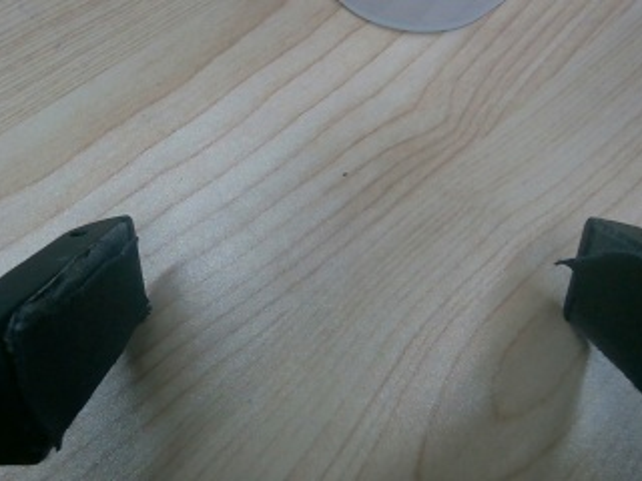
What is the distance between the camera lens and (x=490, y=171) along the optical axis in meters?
0.110

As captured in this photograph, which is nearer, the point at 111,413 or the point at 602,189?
the point at 111,413

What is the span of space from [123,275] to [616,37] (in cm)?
14.8

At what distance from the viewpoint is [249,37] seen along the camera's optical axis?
127 millimetres

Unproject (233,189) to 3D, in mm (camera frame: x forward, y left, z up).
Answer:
(107, 21, 13)

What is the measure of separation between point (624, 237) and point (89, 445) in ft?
0.350

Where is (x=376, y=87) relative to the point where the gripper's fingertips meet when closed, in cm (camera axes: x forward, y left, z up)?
(0.8, -0.5, 4.4)

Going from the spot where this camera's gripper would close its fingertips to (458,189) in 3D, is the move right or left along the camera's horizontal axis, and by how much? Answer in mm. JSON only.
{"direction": "right", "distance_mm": 24}

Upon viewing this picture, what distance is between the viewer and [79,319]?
2.59 inches

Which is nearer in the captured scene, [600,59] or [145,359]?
[145,359]

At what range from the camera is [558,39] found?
12.7 centimetres

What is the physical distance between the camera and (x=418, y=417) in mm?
87

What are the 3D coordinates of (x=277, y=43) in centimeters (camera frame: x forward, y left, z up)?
(12.6, 1.2, 5.7)

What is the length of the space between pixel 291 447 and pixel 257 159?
67 millimetres

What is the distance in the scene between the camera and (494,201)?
0.106m

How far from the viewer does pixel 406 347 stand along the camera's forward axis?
0.093 metres

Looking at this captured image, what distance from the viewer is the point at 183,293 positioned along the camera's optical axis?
0.097 meters

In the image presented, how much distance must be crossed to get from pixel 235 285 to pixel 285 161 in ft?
0.113

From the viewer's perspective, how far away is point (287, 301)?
97mm

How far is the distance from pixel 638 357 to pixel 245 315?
2.86 inches

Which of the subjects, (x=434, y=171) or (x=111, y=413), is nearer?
(x=111, y=413)

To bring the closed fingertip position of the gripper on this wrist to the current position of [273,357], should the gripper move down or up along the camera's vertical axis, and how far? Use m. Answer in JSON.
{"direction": "down", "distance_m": 0.023}

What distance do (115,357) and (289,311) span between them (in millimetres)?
36

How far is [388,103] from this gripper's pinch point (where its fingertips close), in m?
0.041

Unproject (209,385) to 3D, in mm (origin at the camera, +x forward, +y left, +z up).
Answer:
(90, 23, -30)
